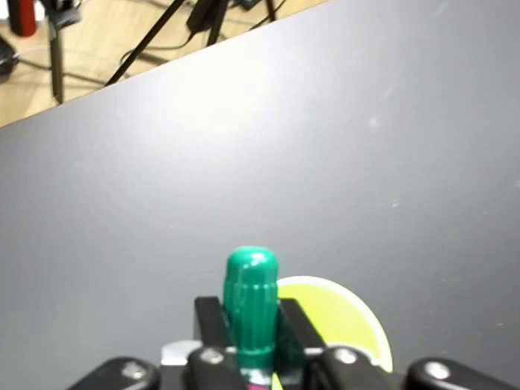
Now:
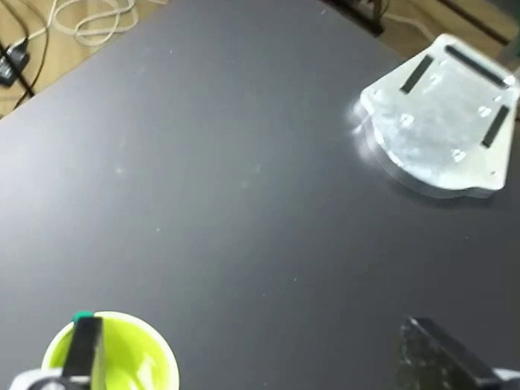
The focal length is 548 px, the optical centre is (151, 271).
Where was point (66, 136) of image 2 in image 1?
[326, 65]
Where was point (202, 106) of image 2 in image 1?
[502, 73]
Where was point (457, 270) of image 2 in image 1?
out of view
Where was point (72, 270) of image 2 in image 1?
[285, 218]
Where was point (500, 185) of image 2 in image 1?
out of view
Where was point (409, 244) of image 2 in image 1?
out of view
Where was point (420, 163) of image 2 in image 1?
out of view
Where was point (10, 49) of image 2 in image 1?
out of view
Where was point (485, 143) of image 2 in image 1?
out of view
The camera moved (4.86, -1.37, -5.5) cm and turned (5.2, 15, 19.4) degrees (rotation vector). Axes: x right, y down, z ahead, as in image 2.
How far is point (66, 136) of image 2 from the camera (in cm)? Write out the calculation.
Match in image 1: (326, 65)
Lens distortion: small
With the camera's turn undone = (326, 65) rotated by (-5.2, -15, -19.4) degrees = (112, 105)
Parallax in x = 112 - 66 = 46 px
Pixels from centre = 112 - 151 = -39 px
Depth = (focal length * move right - pixels from centre * move ahead) / parallax = (548 * 4.86 - (-39) * (-5.5)) / 46 = (2663.28 - 214.5) / 46 = 2448.78 / 46 = 53.2 cm
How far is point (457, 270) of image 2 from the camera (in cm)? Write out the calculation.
Match in image 1: out of view, so can't triangulate
Estimated depth ≈ 57.5 cm
